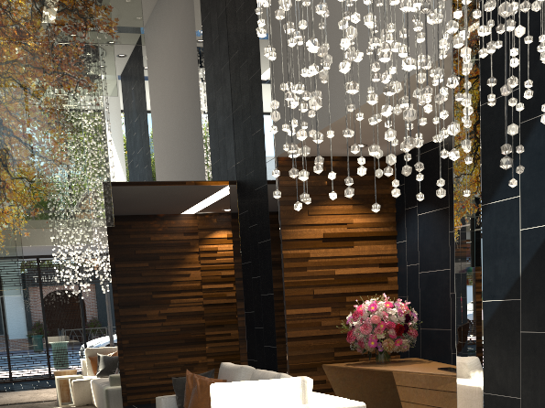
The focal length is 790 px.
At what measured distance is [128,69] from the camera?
30.6 feet

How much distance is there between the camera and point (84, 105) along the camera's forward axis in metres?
8.19

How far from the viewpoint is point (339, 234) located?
27.5 ft

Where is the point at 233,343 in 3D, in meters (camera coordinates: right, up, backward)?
(-0.61, -2.10, -12.28)

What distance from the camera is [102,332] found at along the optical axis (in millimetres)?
8807

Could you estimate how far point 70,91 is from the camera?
8.17 m

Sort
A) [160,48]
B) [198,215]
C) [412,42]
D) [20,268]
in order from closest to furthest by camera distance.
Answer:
[412,42], [20,268], [160,48], [198,215]

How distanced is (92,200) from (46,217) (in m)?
0.48

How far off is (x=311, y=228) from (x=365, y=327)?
1357mm

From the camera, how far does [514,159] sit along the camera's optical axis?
182 inches

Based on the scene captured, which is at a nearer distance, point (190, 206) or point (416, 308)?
point (416, 308)

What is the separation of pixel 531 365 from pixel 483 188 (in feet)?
3.63

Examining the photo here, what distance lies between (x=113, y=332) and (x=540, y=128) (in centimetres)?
572

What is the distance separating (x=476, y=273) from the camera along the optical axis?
4.91 m

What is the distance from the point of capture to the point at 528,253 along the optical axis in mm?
4446

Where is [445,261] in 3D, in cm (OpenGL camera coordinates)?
(164, -53, -768)

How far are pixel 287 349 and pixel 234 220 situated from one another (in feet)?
6.96

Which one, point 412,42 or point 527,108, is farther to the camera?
point 412,42

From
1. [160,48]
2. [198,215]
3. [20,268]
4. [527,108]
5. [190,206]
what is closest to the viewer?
[527,108]

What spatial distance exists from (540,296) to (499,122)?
1.04 metres

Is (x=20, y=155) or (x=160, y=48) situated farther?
(x=160, y=48)

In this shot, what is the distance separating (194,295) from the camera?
12.2 metres

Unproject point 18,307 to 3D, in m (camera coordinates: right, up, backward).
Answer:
(-2.74, -1.08, -8.56)
